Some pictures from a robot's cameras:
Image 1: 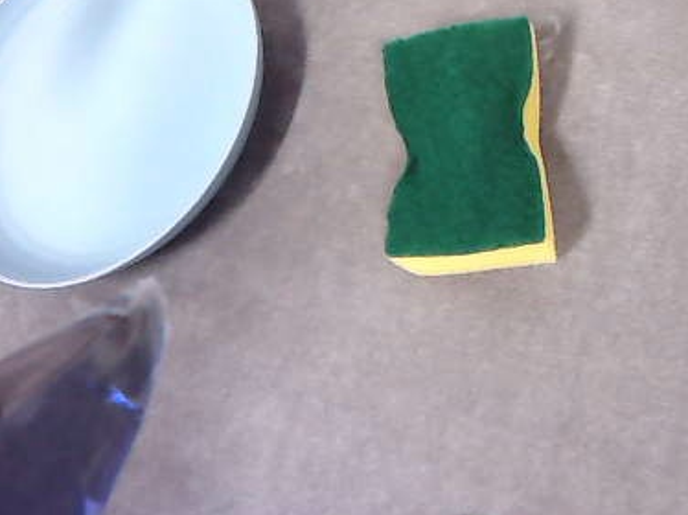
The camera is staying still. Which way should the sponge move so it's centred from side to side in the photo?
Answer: left
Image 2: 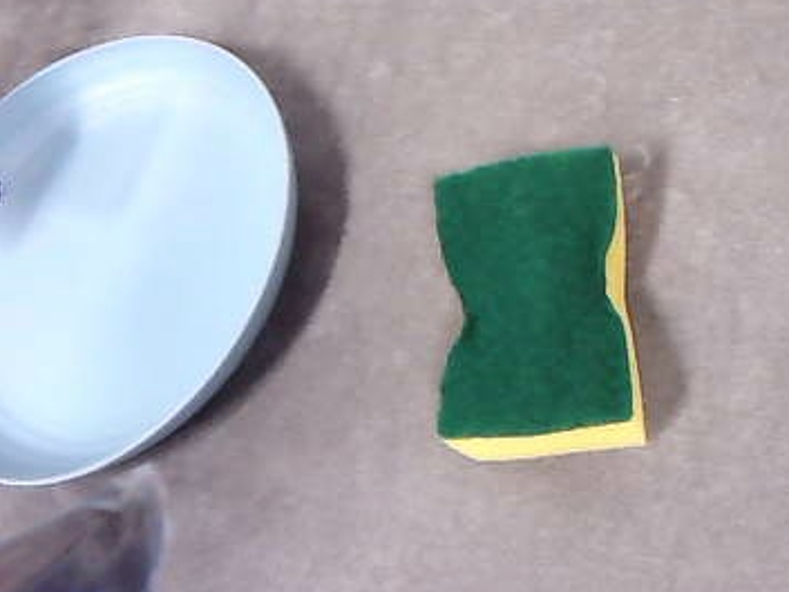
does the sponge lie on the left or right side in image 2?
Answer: right
